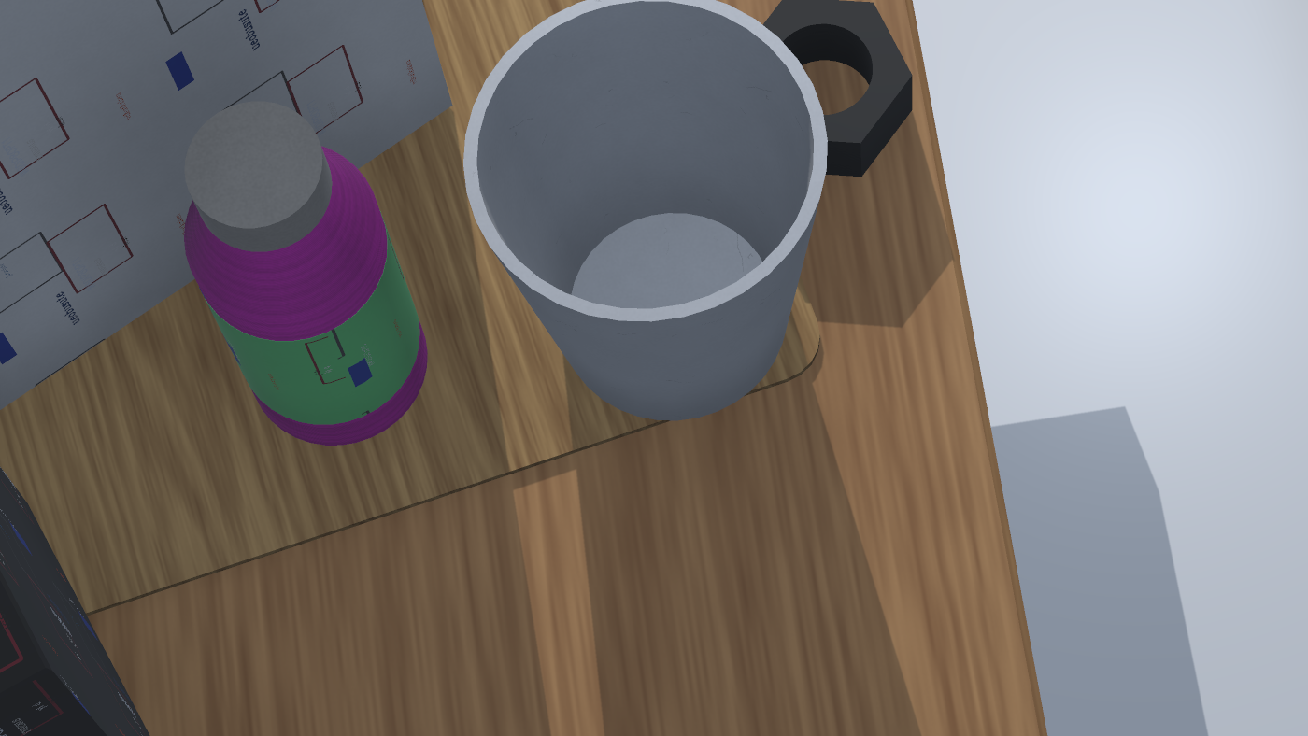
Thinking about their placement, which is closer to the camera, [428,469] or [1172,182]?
[428,469]

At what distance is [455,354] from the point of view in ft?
2.79

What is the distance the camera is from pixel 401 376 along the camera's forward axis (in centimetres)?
82.9

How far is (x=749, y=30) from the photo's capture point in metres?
0.77

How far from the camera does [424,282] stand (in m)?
0.86

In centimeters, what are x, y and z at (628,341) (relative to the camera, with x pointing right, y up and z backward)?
(-0.6, 0.6, -76.6)

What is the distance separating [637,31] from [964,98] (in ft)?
2.79

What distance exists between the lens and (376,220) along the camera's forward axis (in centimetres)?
77.4

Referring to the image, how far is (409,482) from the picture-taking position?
2.757ft

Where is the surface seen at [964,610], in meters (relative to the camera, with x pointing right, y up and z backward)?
(0.074, -0.058, -0.821)

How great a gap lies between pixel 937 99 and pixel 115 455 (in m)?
0.83

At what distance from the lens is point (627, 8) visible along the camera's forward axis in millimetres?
778

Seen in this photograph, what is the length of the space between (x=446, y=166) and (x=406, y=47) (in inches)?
1.76

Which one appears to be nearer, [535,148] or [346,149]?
[535,148]

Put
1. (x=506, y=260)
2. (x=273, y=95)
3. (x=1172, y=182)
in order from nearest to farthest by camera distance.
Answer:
(x=506, y=260)
(x=273, y=95)
(x=1172, y=182)

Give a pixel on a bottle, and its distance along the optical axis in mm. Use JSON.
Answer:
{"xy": [301, 276], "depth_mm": 760}

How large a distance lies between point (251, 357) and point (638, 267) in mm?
107

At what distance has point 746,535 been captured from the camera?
0.83 m
